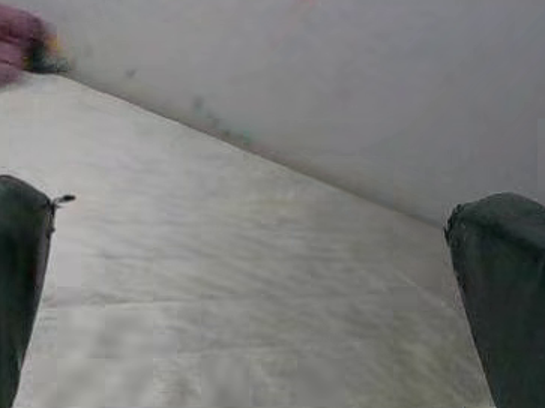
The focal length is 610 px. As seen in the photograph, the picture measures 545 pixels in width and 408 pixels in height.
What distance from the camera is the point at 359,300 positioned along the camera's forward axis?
39.31 inches

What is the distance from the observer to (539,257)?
0.264ft

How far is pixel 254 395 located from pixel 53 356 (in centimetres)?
23.2

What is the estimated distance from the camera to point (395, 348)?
0.91 metres

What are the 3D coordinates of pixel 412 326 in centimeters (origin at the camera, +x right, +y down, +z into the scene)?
(21.5, 19.0, 98.9)

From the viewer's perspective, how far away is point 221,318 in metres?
0.81

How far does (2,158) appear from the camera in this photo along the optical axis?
3.160ft

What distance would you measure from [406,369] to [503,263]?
2.713ft

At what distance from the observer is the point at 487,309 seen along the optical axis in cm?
9.8

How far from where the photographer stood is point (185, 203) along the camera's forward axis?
1.07 meters

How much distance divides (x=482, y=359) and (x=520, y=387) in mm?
16

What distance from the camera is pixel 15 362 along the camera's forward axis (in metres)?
0.09

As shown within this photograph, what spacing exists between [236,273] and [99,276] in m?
0.22

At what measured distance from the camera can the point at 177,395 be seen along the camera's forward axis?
2.159ft

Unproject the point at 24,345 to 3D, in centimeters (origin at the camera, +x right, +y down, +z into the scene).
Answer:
(-3.8, 2.2, 9.0)

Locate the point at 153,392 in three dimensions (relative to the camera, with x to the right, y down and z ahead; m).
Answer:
(-0.127, 0.201, 0.647)
